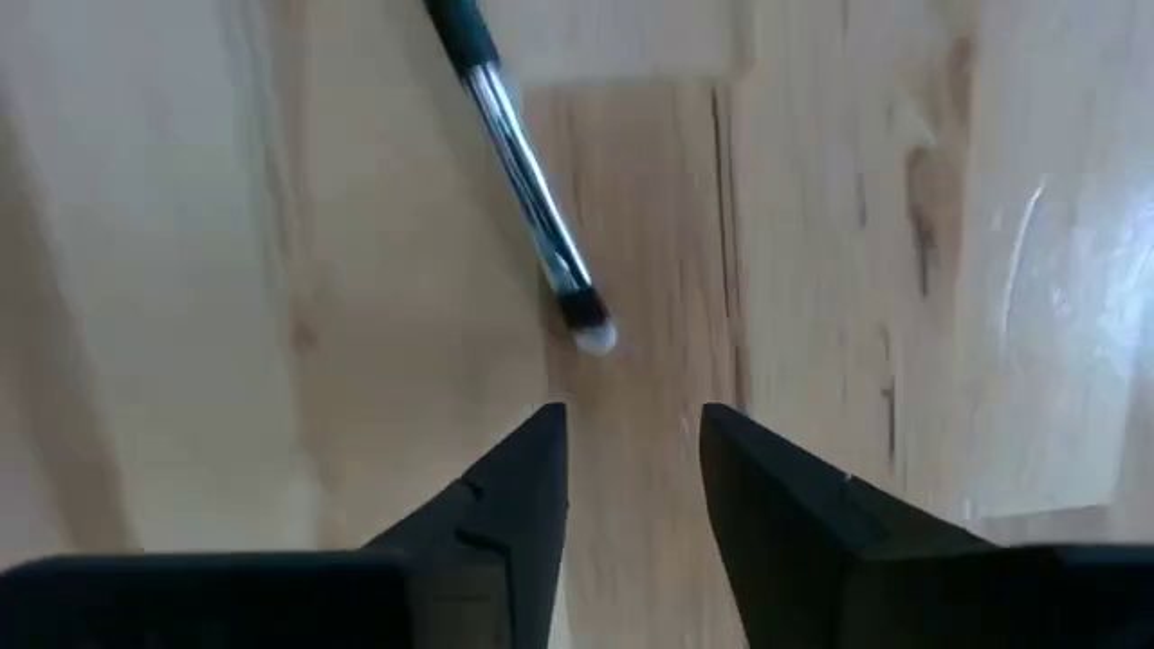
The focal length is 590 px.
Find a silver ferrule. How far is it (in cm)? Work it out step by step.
Pixel: (567, 273)
Opposite edges: (475, 67), (574, 291)
Apparent size = √((574 − 475)² + (291 − 67)²) = 245 px
True size ≈ 4.6 cm
Depth = focal length × true size ÷ apparent size = 590 × 4.6 ÷ 245 = 11.1 cm
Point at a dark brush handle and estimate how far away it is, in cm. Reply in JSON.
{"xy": [466, 29], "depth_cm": 10.6}
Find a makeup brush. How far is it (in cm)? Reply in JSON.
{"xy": [471, 69], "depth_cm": 10.7}
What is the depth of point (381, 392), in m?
0.122
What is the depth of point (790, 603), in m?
0.071
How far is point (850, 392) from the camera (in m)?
0.133
